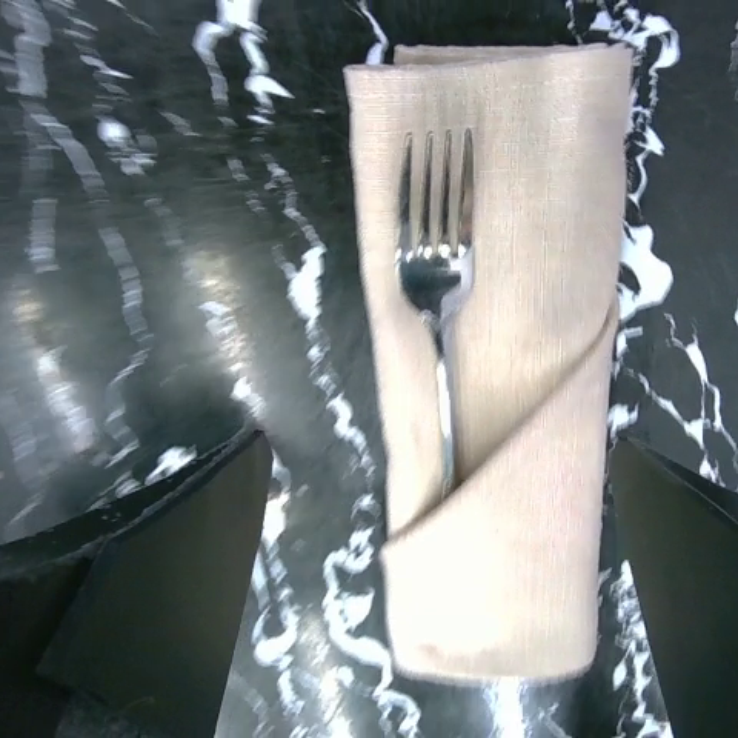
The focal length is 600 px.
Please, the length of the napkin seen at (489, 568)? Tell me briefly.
Maybe 250 mm.

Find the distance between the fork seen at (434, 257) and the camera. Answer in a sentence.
That's 209 mm.

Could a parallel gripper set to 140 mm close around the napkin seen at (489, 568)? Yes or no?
yes

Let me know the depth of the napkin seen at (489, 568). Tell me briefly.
Around 246 mm.

